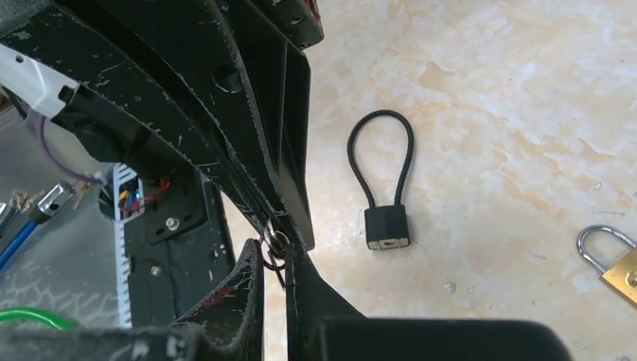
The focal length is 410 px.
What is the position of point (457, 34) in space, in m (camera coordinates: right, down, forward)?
(0.137, -0.144, 0.417)

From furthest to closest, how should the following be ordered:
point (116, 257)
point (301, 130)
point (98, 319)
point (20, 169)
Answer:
point (20, 169) > point (116, 257) > point (98, 319) > point (301, 130)

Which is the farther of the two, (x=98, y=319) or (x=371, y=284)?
(x=98, y=319)

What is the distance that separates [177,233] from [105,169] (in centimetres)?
16.7

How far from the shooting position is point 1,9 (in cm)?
8.7

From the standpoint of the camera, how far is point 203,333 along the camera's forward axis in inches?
1.37

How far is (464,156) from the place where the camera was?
354 millimetres

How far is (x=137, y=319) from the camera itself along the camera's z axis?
0.379 metres

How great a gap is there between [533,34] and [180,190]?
0.377 metres

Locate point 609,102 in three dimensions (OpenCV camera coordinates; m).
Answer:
(0.227, -0.061, 0.335)

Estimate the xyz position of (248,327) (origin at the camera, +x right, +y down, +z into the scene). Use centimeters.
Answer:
(-1.3, 2.7, 7.4)

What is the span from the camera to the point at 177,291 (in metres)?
0.383

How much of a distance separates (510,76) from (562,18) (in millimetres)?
74

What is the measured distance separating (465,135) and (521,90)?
0.203 feet

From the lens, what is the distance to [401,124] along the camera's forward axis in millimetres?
391

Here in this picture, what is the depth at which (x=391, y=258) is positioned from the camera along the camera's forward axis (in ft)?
1.098

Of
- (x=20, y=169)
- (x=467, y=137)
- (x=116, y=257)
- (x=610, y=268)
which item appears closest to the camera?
(x=610, y=268)

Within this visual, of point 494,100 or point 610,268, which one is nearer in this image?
point 610,268

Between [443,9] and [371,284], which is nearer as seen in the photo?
[371,284]

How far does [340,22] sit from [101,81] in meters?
0.418

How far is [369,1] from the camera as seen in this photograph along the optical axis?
0.483m

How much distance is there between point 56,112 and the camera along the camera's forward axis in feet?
1.104

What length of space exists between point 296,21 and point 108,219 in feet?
1.322
